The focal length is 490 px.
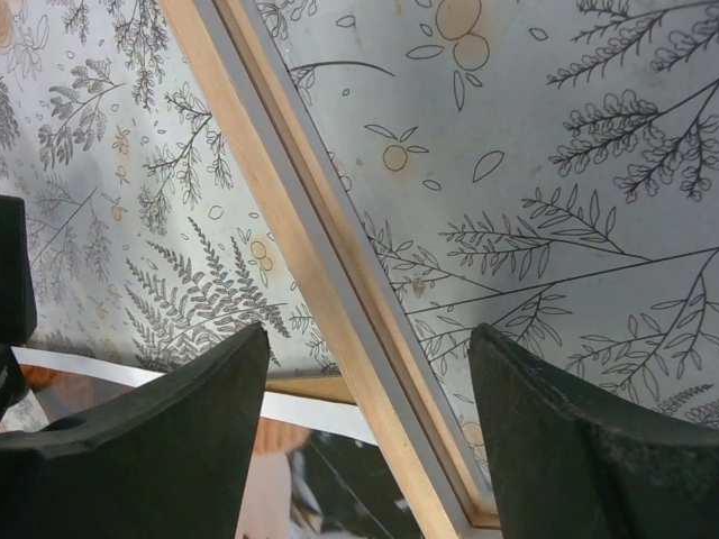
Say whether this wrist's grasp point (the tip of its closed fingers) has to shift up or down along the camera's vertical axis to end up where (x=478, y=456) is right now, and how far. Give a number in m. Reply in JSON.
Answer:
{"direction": "down", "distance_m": 0.045}

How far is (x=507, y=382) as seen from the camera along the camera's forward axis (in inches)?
4.20

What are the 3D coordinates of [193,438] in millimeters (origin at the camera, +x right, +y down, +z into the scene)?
(-30, 31, 90)

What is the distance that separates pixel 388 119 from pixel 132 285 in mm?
195

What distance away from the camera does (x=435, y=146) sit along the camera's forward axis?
0.458 ft

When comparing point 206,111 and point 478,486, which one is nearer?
point 478,486

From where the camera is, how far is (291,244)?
0.159 m

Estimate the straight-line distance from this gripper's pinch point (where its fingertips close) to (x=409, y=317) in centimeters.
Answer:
2.4

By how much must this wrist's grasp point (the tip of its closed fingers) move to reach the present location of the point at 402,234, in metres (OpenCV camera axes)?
(0.012, -0.031, 0.008)

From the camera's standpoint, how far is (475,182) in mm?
136

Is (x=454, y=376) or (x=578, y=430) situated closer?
(x=578, y=430)

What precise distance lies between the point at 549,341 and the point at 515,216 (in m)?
0.038

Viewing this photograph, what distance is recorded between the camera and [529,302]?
5.46 inches

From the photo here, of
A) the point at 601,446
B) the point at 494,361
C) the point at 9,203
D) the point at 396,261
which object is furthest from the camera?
the point at 9,203

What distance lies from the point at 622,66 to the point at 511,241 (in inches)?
1.97

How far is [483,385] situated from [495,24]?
9.3 cm

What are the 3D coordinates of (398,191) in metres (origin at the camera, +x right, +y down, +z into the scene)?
(0.012, -0.024, 0.152)

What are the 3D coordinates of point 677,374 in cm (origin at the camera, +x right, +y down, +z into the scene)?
(8.2, 2.7, 12.1)

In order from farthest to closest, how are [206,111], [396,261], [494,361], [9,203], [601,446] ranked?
[9,203]
[206,111]
[396,261]
[494,361]
[601,446]

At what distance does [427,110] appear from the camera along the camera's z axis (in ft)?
0.450

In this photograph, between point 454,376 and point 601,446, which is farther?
point 454,376

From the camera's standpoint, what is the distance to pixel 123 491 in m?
0.065

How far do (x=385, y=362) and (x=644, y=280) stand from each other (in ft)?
0.266

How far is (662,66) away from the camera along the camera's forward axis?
103 millimetres

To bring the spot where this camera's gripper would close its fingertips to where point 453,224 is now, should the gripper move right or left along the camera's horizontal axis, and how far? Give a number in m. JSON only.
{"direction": "right", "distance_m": 0.026}

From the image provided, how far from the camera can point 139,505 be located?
2.73 inches

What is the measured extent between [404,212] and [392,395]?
6.0cm
